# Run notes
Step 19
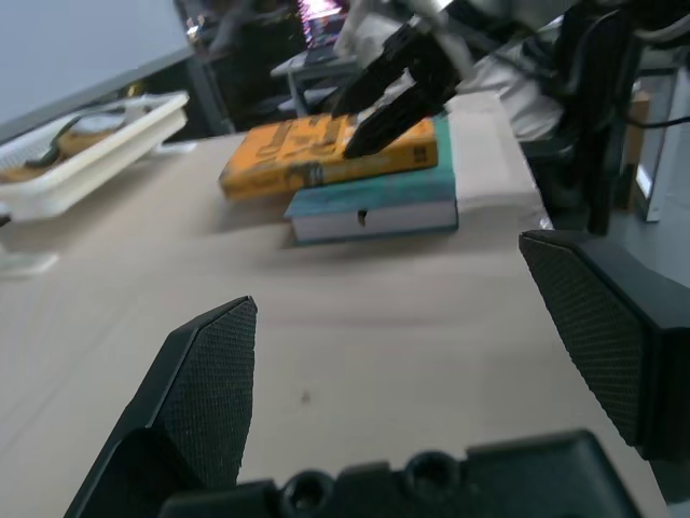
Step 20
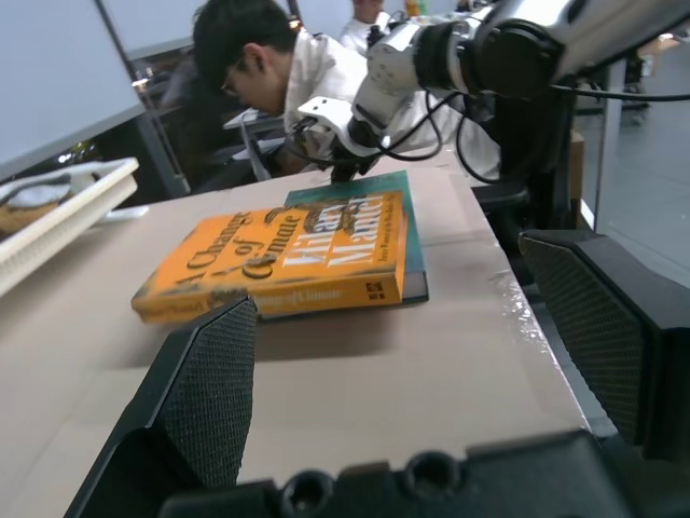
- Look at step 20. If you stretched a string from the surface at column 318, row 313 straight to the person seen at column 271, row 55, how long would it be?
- 70.0 cm.
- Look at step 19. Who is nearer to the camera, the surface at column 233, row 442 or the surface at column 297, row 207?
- The surface at column 233, row 442.
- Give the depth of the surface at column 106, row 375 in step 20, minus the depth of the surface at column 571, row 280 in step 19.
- 26.6 cm.
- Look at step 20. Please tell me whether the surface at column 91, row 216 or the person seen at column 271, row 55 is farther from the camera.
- The person seen at column 271, row 55.
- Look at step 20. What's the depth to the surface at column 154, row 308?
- 33.9 cm.
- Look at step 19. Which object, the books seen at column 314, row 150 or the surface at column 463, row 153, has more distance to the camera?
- The surface at column 463, row 153.
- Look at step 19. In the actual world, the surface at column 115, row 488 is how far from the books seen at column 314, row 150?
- 38.8 cm.
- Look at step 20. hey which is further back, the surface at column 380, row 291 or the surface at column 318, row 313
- The surface at column 318, row 313.
